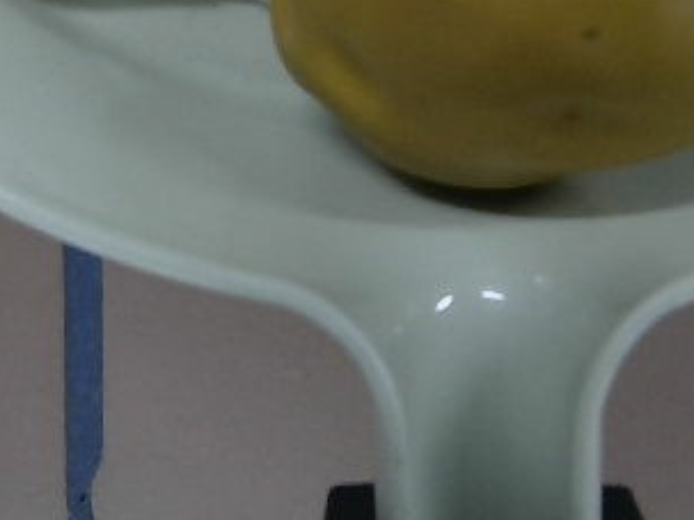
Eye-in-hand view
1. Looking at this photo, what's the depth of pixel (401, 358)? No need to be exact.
136mm
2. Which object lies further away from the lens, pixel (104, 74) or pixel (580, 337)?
Pixel (104, 74)
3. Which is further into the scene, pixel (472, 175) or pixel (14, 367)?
Pixel (14, 367)
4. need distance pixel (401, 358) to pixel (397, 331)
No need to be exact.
4mm
